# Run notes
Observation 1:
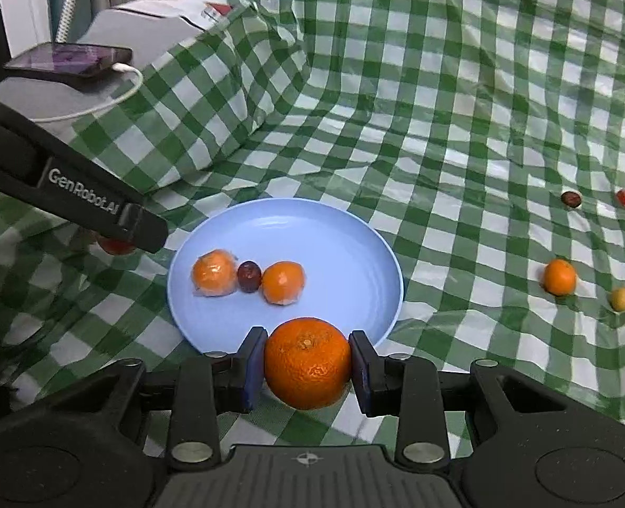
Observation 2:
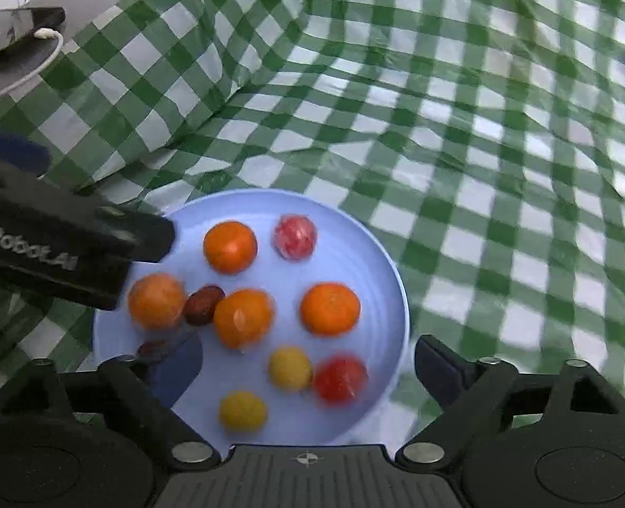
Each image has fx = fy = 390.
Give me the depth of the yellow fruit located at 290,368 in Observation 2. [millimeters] 220 millimetres.
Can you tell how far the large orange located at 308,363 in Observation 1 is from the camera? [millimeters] I'd estimate 123 millimetres.
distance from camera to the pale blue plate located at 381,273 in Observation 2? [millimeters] Depth: 261 millimetres.
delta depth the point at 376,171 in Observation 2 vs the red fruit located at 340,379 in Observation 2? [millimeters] Estimated 133 millimetres.
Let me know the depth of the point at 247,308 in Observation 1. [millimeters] That's 329 millimetres.
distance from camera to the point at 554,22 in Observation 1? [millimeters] 454 millimetres from the camera.
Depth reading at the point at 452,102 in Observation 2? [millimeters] Depth: 414 millimetres.
